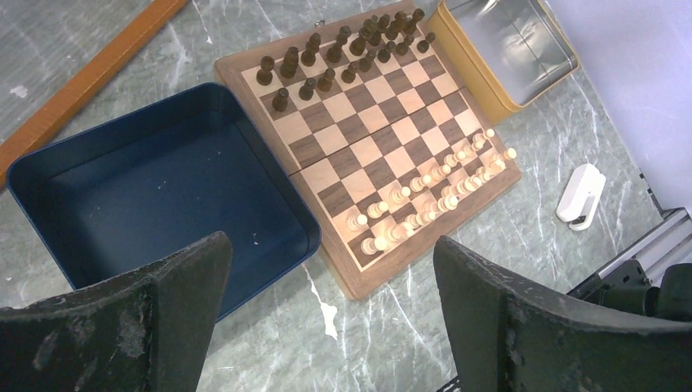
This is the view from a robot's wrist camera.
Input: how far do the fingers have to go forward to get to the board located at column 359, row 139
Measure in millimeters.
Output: Estimated 221 mm.
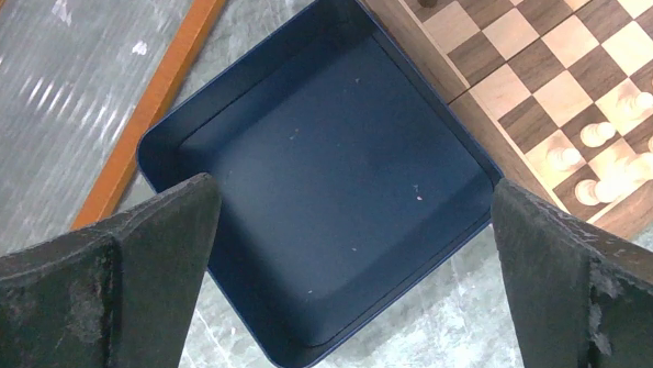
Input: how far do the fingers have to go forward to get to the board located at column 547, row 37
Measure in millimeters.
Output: Estimated 183 mm.
